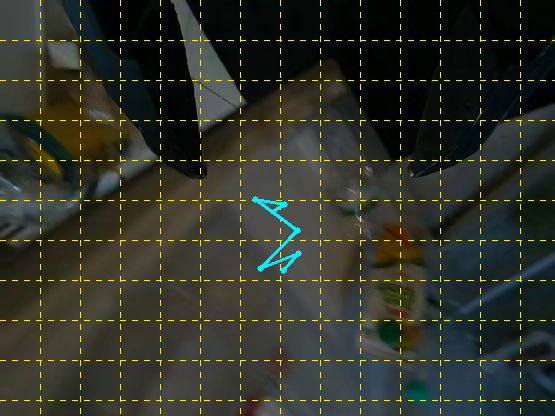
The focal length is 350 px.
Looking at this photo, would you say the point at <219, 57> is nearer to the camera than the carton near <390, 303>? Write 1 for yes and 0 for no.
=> 0
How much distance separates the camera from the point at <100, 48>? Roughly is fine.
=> 0.06 m
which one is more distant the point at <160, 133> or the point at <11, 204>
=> The point at <11, 204>
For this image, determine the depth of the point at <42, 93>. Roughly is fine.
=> 0.90 m
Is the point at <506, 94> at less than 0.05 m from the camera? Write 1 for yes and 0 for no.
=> 0
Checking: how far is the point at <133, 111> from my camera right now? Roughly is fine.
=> 0.08 m
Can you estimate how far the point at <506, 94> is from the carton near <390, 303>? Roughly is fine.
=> 0.34 m
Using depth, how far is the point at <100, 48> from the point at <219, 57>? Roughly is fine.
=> 0.80 m
